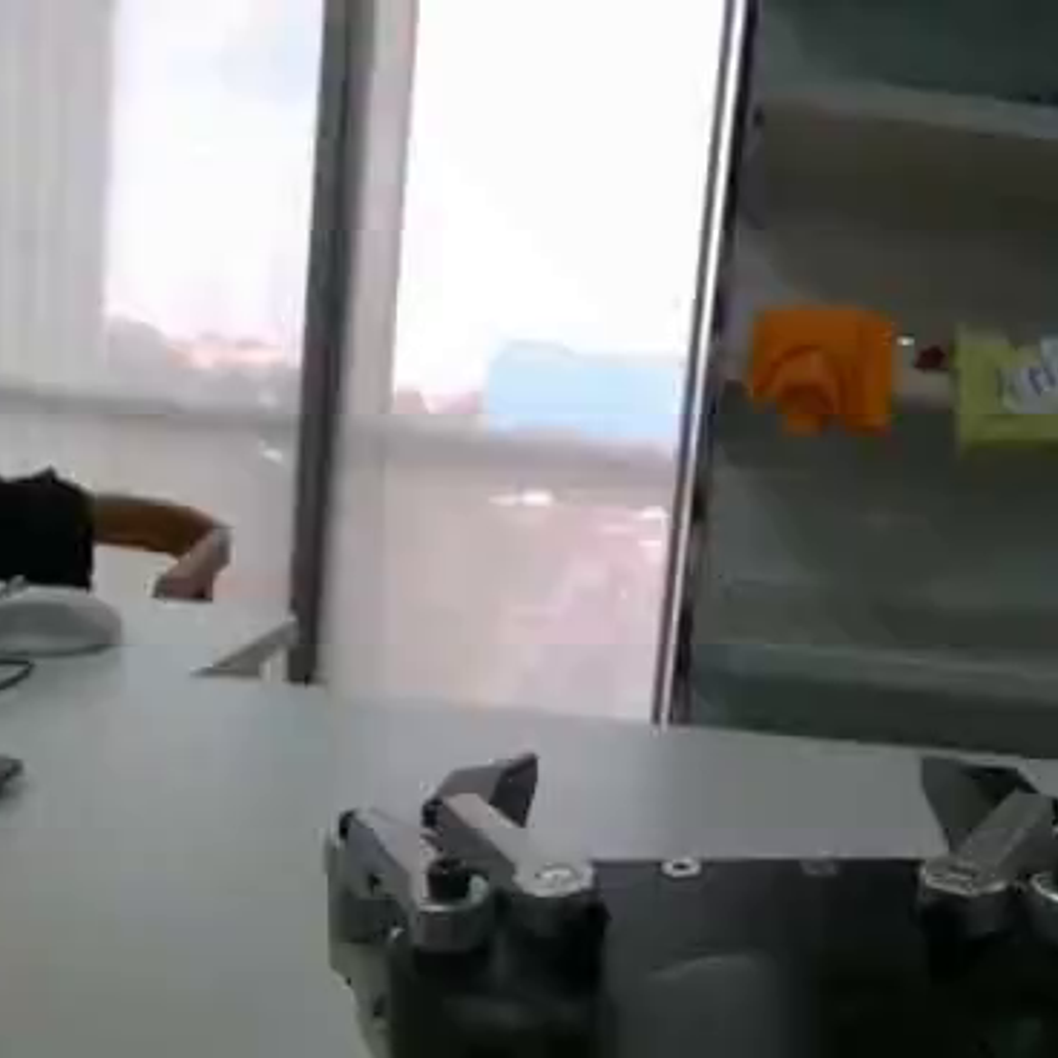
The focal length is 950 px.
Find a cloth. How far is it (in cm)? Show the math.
Pixel: (823, 343)
Edges: (751, 370), (889, 370)
Apparent size = 889 − 751 = 138 px
Real size ≈ 16.9 cm
Depth = focal length × real size ÷ apparent size = 950 × 16.9 ÷ 138 = 116.3 cm
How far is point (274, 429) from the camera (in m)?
1.797
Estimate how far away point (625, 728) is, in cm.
64.1
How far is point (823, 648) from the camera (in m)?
1.211
